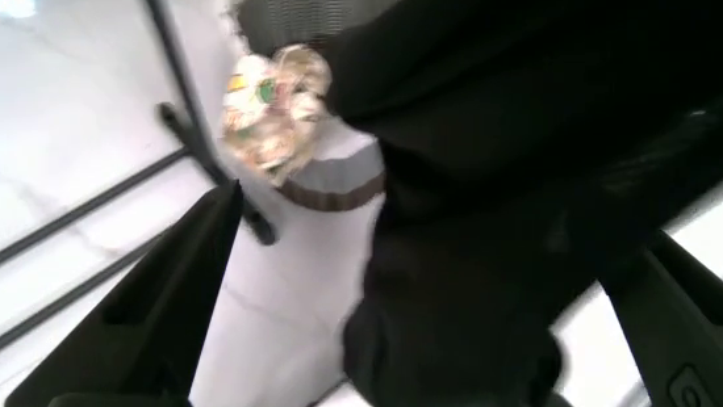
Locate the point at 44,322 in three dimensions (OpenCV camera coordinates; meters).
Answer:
(-0.538, 0.202, 0.731)

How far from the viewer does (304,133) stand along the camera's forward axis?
44.8cm

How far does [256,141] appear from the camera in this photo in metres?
0.465

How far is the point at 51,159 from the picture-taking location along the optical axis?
2.887ft

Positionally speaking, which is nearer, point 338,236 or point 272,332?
point 272,332

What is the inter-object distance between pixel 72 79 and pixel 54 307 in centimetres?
53.5

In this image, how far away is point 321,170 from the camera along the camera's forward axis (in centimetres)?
66.4

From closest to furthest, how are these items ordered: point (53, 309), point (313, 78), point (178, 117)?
point (313, 78), point (53, 309), point (178, 117)

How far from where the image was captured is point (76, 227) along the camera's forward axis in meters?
0.817

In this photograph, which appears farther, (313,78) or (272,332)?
(272,332)

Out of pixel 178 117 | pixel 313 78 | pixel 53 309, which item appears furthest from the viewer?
pixel 178 117

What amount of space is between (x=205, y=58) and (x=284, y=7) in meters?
0.331

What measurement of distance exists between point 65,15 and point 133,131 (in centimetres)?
41.2

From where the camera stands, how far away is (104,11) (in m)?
1.091

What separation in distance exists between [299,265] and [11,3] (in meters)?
0.977

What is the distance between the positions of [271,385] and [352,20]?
2.408 feet

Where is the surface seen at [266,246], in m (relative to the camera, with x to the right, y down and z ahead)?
(-0.187, 0.085, 0.848)

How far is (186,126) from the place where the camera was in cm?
92.8

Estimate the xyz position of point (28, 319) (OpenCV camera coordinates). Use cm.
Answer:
(-56.2, 19.7, 72.8)

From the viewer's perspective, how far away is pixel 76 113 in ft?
3.079

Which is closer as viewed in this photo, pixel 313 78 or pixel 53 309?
pixel 313 78

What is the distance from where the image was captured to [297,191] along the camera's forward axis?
0.814 metres

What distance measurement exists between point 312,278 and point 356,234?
5.17 inches
